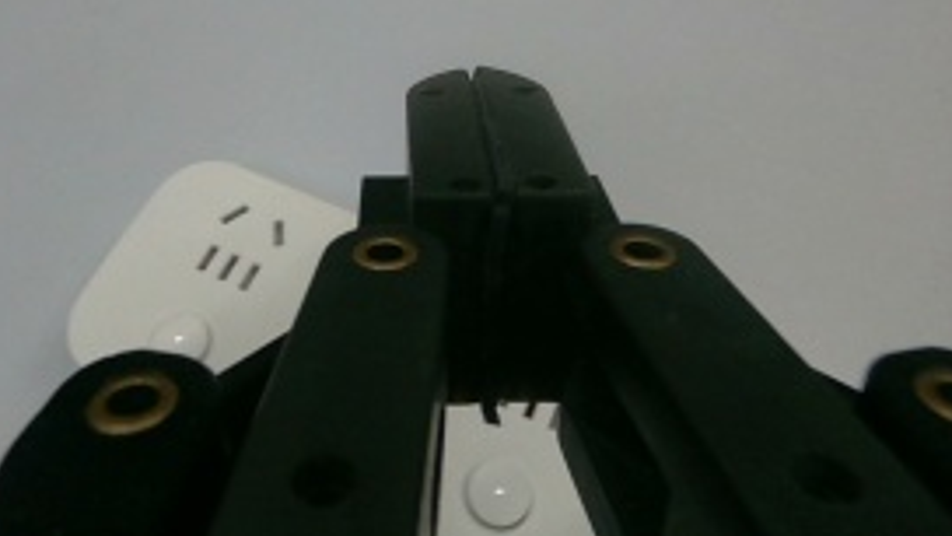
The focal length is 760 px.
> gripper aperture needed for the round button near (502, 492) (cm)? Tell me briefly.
The width across the round button near (502, 492) works out to 1.5 cm.
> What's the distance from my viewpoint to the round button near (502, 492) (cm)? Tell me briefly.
The round button near (502, 492) appears at a camera distance of 17.1 cm.
